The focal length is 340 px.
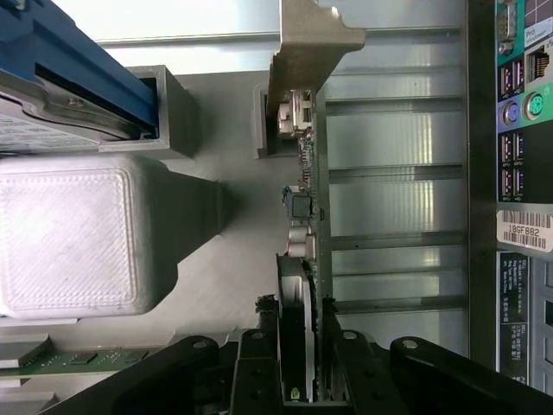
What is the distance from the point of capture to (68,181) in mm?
55

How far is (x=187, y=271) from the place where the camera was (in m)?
0.20

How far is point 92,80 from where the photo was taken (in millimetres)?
104

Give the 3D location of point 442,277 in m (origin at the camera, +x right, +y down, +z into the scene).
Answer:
(0.100, 0.040, 0.202)

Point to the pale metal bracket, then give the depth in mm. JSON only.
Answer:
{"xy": [302, 60], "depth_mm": 85}

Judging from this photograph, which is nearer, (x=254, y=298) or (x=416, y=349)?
(x=416, y=349)

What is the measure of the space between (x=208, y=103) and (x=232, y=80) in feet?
0.06

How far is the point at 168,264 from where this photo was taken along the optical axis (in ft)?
0.22

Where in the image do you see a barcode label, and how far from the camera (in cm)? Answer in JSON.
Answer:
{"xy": [522, 233], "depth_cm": 16.7}

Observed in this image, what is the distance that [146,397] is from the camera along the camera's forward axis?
0.08 meters

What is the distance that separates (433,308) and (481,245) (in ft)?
0.15

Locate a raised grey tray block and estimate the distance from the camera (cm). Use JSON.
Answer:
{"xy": [77, 234], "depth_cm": 5.6}

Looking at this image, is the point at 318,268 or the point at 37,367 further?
the point at 37,367

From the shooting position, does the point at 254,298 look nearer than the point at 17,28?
No

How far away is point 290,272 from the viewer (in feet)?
0.43

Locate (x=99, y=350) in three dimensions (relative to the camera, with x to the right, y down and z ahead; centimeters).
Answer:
(-10.2, 8.1, 19.6)

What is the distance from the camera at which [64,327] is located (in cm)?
19.8

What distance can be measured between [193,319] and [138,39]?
0.17m

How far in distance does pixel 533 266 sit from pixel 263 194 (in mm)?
156

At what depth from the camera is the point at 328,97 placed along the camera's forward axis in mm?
197
